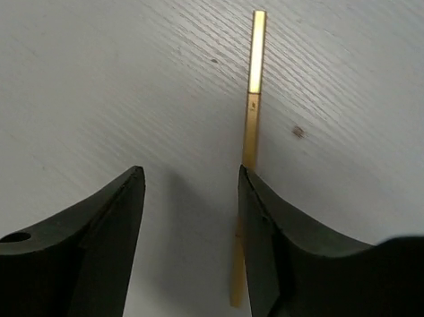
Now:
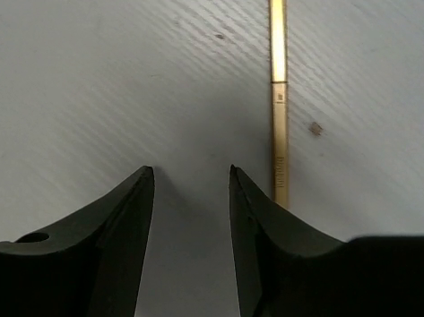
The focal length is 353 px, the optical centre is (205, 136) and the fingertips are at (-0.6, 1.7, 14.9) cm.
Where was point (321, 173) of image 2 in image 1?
[304, 168]
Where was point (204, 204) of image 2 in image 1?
[205, 200]
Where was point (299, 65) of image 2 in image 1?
[280, 80]
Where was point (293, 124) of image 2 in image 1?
[278, 128]
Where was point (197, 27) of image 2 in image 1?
[195, 54]
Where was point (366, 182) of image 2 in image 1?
[345, 174]
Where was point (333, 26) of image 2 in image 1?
[307, 46]
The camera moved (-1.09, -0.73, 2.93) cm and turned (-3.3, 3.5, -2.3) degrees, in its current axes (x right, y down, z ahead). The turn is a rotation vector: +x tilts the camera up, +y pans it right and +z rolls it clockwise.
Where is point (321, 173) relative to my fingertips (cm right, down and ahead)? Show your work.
Same point in image 1: (304, 168)
Lens distortion: small
Without the rotation = (304, 168) rotated by (3.3, -3.5, 2.3) degrees = (280, 151)
Shift in x = 280 - 321 = -41 px
Pixels from centre = 280 - 205 = 75 px
Depth = (focal length · move right - pixels from centre · move ahead) / shift = (353 · (-1.09) - 75 · 2.93) / (-41) = (-384.77 - 219.75) / (-41) = -604.52 / (-41) = 14.7 cm
Right of the camera = (x - centre x) · depth / focal length = (321 - 205) · 14.7 / 353 = 4.8 cm
Down from the camera = (y - centre y) · depth / focal length = (173 - 136) · 14.7 / 353 = 1.5 cm
Offset = (right, down, depth) - fingertips = (4.8, 1.5, 14.7) - (-0.6, 1.7, 14.9) = (5.4, -0.2, -0.2) cm
Would closing now pinch that exact spot? no
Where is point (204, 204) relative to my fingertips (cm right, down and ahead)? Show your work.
Same point in image 1: (205, 200)
Lens distortion: small
Without the rotation = (205, 200) rotated by (3.3, -3.5, 2.3) degrees = (181, 179)
Shift in y = 179 - 204 = -25 px
Pixels from centre = 179 - 136 = 43 px
Depth = (focal length · move down - pixels from centre · move ahead) / shift = (353 · (-0.73) - 43 · 2.93) / (-25) = (-257.69 - 125.99) / (-25) = -383.68 / (-25) = 15.3 cm
Right of the camera = (x - centre x) · depth / focal length = (204 - 205) · 15.3 / 353 = 0.0 cm
Down from the camera = (y - centre y) · depth / focal length = (204 - 136) · 15.3 / 353 = 2.9 cm
Offset = (right, down, depth) - fingertips = (0.0, 2.9, 15.3) - (-0.6, 1.7, 14.9) = (0.6, 1.2, 0.4) cm
Would closing now pinch that exact spot? maybe
